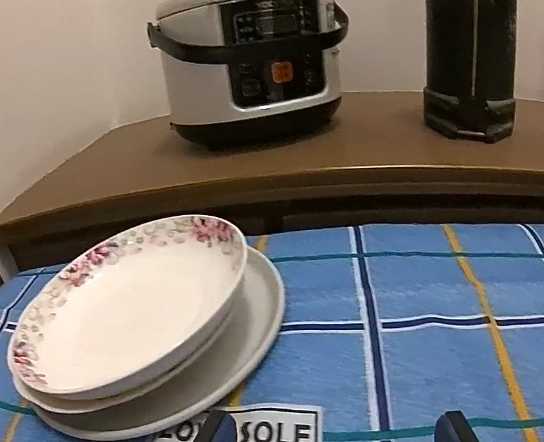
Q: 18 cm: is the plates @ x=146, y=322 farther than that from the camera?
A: Yes
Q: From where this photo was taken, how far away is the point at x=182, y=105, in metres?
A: Around 0.440 m.
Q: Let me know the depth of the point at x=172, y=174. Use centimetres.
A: It's about 41.7 cm away.
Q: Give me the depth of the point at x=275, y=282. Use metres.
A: Somewhere near 0.282 m.
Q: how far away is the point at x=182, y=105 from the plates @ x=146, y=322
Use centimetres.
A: Approximately 26.4 cm.
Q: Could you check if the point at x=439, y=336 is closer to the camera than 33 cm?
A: Yes
